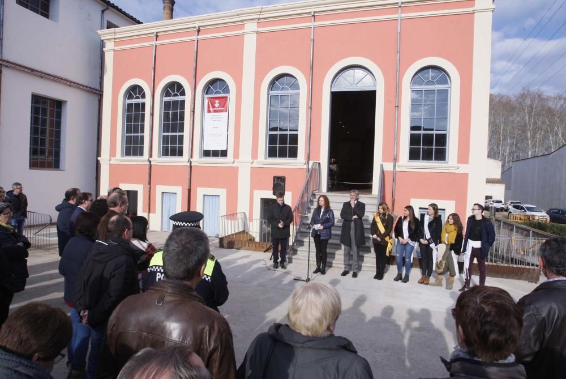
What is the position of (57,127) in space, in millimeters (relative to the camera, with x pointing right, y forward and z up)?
(-10244, 15711, 2802)

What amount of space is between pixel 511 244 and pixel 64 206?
1168cm

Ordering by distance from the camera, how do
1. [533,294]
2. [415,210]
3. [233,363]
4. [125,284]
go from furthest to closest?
[415,210] → [125,284] → [533,294] → [233,363]

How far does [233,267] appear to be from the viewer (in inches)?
337

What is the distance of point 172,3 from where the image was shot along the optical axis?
16719mm

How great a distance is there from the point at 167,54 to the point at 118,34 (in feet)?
9.29

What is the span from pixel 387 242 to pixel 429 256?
0.95 metres

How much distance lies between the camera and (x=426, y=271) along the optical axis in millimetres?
7836

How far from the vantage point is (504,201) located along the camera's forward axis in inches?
1885

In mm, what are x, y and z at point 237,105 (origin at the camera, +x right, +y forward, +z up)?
(-1704, 12938, 3133)

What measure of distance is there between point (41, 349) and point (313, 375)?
126cm

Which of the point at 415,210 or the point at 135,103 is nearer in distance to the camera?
the point at 415,210

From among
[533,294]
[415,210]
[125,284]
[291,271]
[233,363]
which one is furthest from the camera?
[415,210]

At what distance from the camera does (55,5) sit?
15102mm

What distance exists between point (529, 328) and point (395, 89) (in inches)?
387

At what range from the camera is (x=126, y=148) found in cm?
1505

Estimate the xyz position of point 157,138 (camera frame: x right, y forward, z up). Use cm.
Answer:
(-515, 1420, 209)

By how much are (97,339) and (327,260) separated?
649cm

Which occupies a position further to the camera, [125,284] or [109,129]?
[109,129]

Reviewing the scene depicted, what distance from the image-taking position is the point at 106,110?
15.1m

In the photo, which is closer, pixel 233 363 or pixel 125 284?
pixel 233 363

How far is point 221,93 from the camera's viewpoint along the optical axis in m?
13.3

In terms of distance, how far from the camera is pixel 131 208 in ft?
49.0
